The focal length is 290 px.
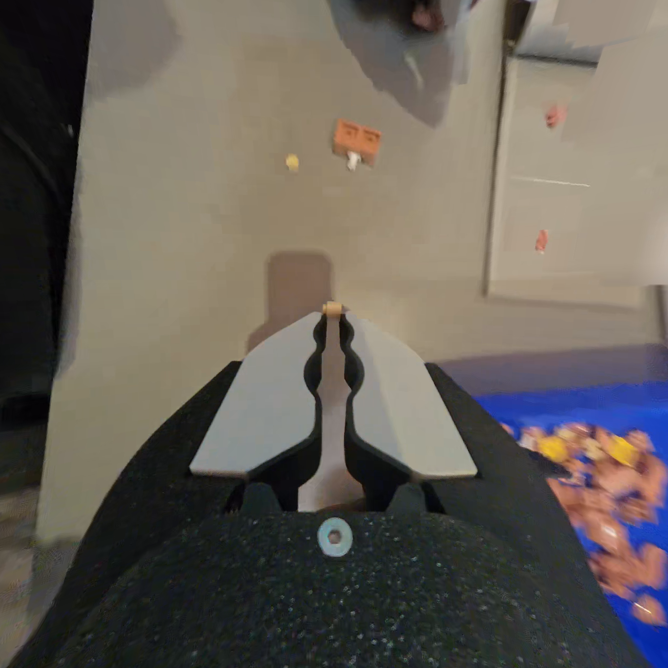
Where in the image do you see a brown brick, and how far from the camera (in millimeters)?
(356, 143), 210 millimeters

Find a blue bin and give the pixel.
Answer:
[551,415]

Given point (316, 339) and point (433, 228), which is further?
point (433, 228)

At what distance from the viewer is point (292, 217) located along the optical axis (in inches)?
8.90

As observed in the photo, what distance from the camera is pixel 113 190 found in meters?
0.221

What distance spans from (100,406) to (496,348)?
309mm

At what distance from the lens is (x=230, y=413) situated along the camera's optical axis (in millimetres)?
76

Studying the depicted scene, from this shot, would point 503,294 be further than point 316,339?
Yes

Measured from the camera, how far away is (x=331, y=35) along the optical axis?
226 millimetres

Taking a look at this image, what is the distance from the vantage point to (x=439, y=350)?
229 millimetres

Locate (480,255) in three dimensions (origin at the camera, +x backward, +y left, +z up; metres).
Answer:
(-0.230, -0.116, 0.062)

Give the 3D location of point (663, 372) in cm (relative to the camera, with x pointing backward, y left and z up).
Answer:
(-23.4, -26.6, -3.1)

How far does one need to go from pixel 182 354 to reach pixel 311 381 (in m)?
0.162

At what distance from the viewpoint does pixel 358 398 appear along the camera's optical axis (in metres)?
0.082

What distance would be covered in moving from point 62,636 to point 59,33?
33.8cm

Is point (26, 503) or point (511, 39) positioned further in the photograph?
point (26, 503)

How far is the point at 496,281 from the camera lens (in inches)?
8.97

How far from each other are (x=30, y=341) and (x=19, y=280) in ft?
0.139

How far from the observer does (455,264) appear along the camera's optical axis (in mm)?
230
